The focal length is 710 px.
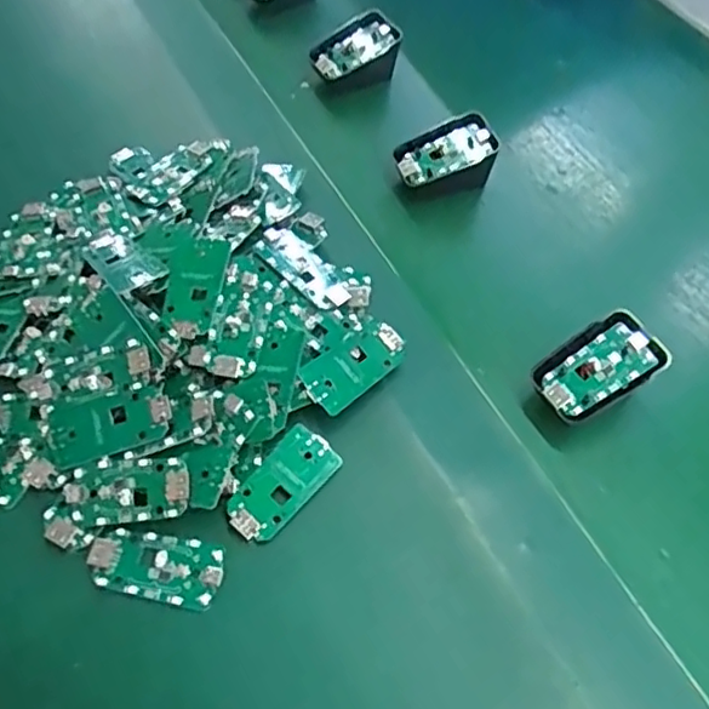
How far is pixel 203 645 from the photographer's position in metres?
0.330

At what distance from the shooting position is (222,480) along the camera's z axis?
1.150 ft

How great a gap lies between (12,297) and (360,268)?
0.687 feet

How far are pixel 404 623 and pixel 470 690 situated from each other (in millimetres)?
40

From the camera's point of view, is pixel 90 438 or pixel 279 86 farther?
pixel 279 86

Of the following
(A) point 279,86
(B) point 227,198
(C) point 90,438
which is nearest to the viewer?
(C) point 90,438

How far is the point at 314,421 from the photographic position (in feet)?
1.258

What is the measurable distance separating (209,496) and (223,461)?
19 mm

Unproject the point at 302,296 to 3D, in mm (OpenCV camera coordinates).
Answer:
(-30, -34, 413)

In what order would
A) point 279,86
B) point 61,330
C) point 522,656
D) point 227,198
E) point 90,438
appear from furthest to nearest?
1. point 279,86
2. point 227,198
3. point 61,330
4. point 90,438
5. point 522,656

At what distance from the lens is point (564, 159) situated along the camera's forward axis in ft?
1.771

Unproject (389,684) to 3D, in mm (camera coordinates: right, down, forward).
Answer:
(16, 147, 319)

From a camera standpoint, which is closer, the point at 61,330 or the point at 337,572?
the point at 337,572

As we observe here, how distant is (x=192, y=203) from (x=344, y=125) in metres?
0.160

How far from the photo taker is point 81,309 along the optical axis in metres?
0.393

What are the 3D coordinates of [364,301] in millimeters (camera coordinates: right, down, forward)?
(6, -32, 425)

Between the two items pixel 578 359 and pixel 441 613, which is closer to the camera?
pixel 441 613

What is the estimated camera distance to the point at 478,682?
1.043 feet

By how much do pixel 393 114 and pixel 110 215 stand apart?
241mm

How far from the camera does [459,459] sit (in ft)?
1.248

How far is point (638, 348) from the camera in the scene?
0.397 meters

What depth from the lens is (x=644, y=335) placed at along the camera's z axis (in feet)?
1.306

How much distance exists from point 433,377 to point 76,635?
8.70 inches
